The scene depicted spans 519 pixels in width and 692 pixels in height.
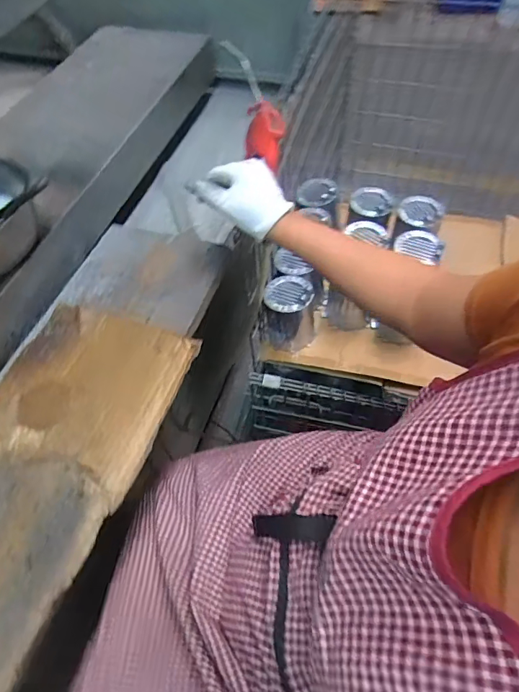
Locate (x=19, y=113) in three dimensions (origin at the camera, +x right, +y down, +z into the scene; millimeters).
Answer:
(-421, -407, 779)

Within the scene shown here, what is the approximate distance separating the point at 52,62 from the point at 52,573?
1.13 metres

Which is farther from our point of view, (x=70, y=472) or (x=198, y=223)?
(x=198, y=223)

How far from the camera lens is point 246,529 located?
529mm

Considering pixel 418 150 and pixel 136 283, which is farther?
pixel 418 150

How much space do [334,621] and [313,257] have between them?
0.37 m

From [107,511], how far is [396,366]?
53.3 cm

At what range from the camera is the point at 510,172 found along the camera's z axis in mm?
1444

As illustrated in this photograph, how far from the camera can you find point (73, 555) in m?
0.42

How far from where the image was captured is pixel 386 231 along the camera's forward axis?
81.2cm

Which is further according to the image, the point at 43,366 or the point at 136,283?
the point at 136,283

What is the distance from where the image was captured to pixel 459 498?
22.8 centimetres

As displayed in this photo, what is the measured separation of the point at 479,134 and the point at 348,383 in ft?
3.31

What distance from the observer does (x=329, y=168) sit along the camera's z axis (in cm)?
139.4

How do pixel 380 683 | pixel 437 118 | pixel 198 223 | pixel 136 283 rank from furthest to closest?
pixel 437 118
pixel 198 223
pixel 136 283
pixel 380 683

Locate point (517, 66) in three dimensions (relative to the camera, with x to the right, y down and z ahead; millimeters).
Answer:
(668, -722, 1149)

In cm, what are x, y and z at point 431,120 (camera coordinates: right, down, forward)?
(50.7, -66.6, 131.1)

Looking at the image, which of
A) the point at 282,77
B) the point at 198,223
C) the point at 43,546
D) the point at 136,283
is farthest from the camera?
the point at 282,77

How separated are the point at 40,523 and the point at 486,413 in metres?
0.42

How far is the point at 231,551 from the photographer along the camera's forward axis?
524mm

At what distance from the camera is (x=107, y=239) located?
2.202ft

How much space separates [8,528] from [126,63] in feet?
2.86

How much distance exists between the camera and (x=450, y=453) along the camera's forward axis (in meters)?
0.28
